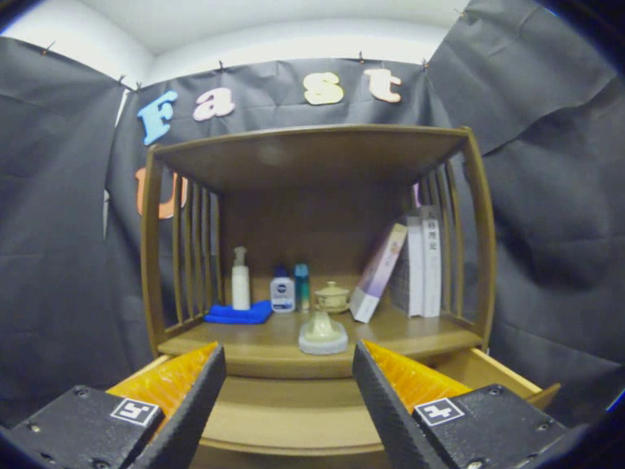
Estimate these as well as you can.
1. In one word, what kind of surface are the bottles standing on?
Shelf
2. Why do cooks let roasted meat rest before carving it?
Resting helps the meat hold on to its juices, so less runs out when it is cut.
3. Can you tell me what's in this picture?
Two gripper fingers with orange pads face a wooden shelf unit holding bottles, a blue cloth, a lidded pot and books or boxes, with dark sheeting and colourful letters behind it.
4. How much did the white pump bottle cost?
Can't tell from the photo.
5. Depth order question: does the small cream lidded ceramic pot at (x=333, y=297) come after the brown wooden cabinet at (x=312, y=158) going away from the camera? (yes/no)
Yes.
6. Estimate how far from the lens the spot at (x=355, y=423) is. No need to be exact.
It's roughly 29 centimetres from the lens.
